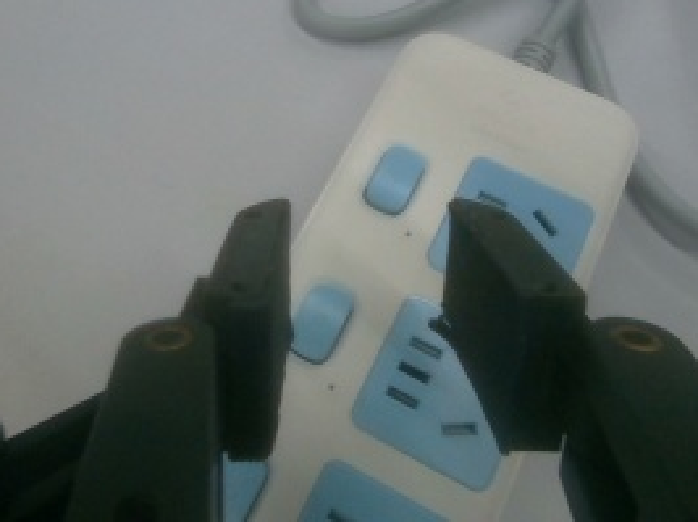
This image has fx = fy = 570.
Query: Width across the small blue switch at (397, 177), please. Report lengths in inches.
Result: 0.4 inches
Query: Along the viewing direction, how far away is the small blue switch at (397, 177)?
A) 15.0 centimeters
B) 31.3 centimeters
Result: A)
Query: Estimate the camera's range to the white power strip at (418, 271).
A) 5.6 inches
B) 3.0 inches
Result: A)
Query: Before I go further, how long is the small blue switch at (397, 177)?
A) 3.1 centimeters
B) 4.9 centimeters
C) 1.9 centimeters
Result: C)
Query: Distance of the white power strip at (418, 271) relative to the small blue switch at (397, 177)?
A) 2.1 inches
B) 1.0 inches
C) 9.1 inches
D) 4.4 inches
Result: B)
